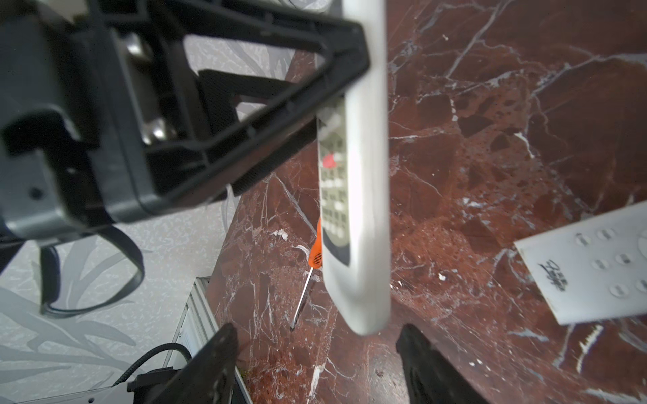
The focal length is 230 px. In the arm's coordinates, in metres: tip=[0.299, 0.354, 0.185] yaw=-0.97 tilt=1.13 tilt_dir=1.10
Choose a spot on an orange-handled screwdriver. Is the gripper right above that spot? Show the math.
Orange-handled screwdriver: at (315, 253)
Going straight down, the gripper lands at: (449, 325)
Gap right in the picture ≈ -0.144 m
Gap up in the picture ≈ 0.083 m
Picture right, in the arm's axes = (cos(yaw), sin(yaw)) = (cos(-0.97), sin(-0.97)) = (0.565, -0.825)
Picture up, in the arm's axes = (-sin(yaw), cos(yaw)) = (0.825, 0.565)
Move = gap right × picture right + gap up × picture up = -0.144 × (0.565, -0.825) + 0.083 × (0.825, 0.565) = (-0.013, 0.166) m
Target = tip + move = (0.299, 0.354) + (-0.013, 0.166) = (0.286, 0.520) m
Distance to move = √((-0.013)² + 0.166²) = 0.167 m
Lined up (within 0.02 m)? 0.167 ≥ 0.02, so no
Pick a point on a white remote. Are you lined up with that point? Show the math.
White remote: at (585, 260)
Going straight down, the gripper lands at: (449, 325)
Gap right in the picture ≈ 0.096 m
Gap up in the picture ≈ 0.037 m
Picture right, in the arm's axes = (cos(yaw), sin(yaw)) = (cos(-0.97), sin(-0.97)) = (0.565, -0.825)
Picture up, in the arm's axes = (-sin(yaw), cos(yaw)) = (0.825, 0.565)
Move = gap right × picture right + gap up × picture up = 0.096 × (0.565, -0.825) + 0.037 × (0.825, 0.565) = (0.085, -0.058) m
Target = tip + move = (0.299, 0.354) + (0.085, -0.058) = (0.384, 0.296) m
Distance to move = √(0.085² + (-0.058)²) = 0.103 m
Lined up (within 0.02 m)? 0.103 ≥ 0.02, so no
